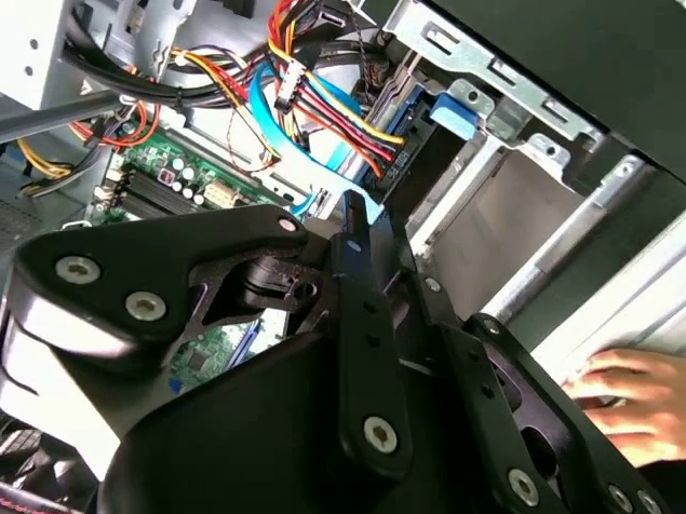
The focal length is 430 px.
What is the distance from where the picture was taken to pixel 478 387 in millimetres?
86

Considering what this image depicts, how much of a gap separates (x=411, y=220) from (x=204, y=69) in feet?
0.475

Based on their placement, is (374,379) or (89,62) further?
(89,62)

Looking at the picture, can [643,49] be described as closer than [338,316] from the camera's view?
No

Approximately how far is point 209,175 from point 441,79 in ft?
0.677

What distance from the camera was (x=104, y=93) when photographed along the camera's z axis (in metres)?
0.263

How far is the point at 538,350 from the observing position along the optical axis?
0.178m

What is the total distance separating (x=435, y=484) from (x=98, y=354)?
0.189 ft

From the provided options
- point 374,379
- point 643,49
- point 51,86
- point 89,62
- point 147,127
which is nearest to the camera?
point 374,379

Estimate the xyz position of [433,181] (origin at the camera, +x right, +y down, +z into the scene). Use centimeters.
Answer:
(3.6, -3.0, 16.9)

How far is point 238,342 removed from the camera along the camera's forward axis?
390 mm

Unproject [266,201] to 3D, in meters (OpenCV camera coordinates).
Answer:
(-0.059, -0.043, 0.328)

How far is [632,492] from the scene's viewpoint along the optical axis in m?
0.082

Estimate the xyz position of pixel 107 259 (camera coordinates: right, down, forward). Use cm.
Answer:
(-4.0, 0.0, 7.3)

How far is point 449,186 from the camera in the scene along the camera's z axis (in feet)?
0.556

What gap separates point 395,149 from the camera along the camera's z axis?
0.159m

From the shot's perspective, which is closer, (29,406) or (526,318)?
(29,406)

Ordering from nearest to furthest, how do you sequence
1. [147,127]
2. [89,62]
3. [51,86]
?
[51,86], [89,62], [147,127]

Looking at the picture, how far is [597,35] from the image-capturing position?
0.411ft

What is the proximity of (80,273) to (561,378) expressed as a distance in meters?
0.432

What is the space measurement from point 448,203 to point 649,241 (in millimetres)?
72

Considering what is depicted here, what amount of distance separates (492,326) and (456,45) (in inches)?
3.43

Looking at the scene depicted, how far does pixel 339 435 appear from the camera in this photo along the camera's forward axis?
0.206 feet
